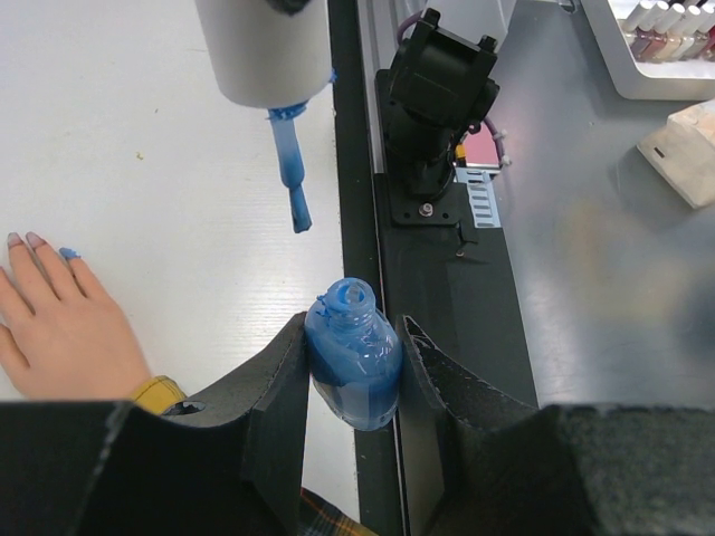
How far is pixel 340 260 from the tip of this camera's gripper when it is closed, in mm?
266

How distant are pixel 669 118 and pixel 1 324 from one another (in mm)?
670

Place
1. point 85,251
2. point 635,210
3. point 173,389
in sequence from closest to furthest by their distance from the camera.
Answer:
1. point 173,389
2. point 85,251
3. point 635,210

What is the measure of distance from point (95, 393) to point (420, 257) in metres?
0.29

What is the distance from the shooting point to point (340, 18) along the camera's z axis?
531mm

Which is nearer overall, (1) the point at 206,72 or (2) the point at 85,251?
(2) the point at 85,251

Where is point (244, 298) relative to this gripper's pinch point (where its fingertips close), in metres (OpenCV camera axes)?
(-0.100, 0.004, 0.235)

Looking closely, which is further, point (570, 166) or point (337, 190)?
point (570, 166)

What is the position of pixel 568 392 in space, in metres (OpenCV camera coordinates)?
(0.191, 0.108, 0.399)

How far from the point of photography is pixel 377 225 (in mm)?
432

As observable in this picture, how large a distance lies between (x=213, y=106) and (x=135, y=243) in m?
0.17

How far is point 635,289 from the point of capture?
45.2 cm

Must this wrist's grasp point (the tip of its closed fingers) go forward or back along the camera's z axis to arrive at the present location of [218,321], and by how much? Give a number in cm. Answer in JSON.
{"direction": "forward", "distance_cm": 22.4}

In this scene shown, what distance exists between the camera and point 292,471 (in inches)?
3.32

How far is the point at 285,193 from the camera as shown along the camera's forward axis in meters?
0.43

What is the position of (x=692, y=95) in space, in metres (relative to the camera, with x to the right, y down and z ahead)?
(0.430, -0.232, 0.562)

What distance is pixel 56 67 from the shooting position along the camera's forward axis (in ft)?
1.44

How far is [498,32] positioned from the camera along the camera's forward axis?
0.32 meters

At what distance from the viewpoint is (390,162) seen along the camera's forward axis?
17.54 inches

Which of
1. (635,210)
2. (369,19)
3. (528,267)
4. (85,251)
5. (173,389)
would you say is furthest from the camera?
(369,19)

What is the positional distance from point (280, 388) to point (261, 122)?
41.9cm

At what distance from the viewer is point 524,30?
0.57 meters

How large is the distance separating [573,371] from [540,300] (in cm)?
7.2

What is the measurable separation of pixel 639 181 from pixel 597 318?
19.4 centimetres

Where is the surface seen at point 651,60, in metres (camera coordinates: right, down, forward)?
(0.384, -0.281, 0.569)

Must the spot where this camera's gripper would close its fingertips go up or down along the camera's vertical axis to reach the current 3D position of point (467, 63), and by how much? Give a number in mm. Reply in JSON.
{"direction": "up", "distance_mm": 175}

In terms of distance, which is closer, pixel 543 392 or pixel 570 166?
pixel 543 392
